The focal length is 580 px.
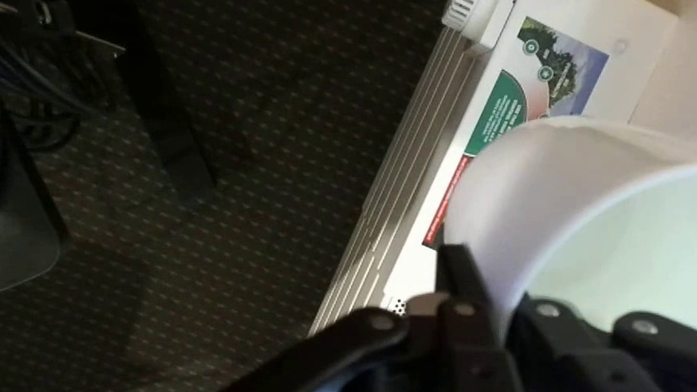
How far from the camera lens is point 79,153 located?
1118 mm

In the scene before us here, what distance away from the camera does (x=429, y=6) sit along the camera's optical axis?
41.76 inches

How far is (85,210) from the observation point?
113.4 centimetres

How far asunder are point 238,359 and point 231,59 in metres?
0.59

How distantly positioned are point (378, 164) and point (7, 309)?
0.78m

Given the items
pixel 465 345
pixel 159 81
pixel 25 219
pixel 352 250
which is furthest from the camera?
pixel 159 81

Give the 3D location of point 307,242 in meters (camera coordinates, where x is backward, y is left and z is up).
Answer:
(-1.140, 0.079, -0.091)

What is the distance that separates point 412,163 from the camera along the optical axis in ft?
2.14

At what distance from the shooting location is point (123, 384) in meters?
1.19

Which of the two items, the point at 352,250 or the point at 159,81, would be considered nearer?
the point at 352,250

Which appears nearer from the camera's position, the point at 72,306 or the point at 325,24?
the point at 325,24

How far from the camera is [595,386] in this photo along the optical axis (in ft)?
0.30

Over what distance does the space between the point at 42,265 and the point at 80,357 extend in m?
0.92

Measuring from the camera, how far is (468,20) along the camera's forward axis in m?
0.50

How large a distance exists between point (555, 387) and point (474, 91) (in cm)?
41.0

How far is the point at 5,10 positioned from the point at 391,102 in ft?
2.54

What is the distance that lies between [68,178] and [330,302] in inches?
22.46

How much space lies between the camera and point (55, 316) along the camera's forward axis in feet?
3.83

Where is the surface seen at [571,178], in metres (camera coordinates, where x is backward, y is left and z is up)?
(-0.139, -0.054, 0.004)

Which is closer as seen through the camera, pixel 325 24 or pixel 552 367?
pixel 552 367

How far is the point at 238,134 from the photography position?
1.11 meters

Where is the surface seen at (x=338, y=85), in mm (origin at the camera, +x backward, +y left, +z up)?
(-1090, 17, 204)

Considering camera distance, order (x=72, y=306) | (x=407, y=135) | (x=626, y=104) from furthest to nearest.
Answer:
(x=72, y=306) → (x=407, y=135) → (x=626, y=104)
